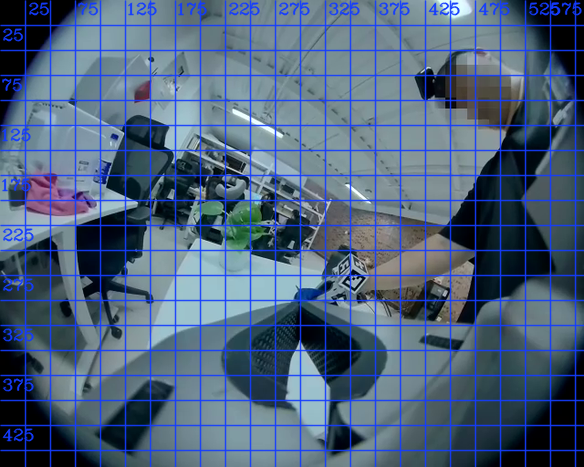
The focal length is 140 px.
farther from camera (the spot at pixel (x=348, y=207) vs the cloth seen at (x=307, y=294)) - the spot at pixel (x=348, y=207)
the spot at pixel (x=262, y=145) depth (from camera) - 371 cm
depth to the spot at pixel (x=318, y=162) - 371 cm
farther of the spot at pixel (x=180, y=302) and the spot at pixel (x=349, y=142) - the spot at pixel (x=349, y=142)
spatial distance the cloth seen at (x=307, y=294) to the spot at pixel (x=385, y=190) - 453 cm
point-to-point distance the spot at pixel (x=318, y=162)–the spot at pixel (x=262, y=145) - 176 cm
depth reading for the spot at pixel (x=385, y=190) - 368 cm
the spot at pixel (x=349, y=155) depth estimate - 298 cm
